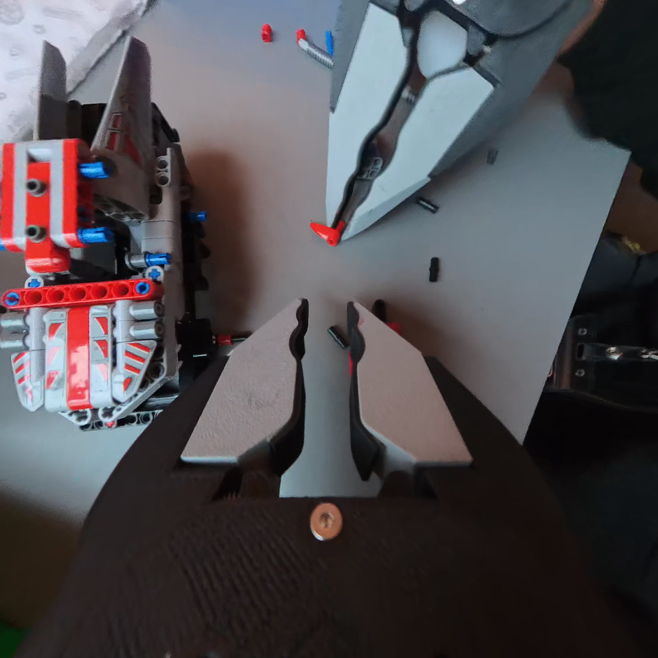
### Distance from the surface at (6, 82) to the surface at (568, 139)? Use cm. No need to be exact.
around 41 centimetres

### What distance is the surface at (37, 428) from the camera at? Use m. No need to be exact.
around 0.17 metres

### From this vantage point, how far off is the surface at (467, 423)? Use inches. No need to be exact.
around 3 inches

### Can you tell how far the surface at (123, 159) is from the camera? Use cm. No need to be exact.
around 11 centimetres

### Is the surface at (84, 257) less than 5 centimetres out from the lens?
no

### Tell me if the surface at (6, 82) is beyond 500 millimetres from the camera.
no

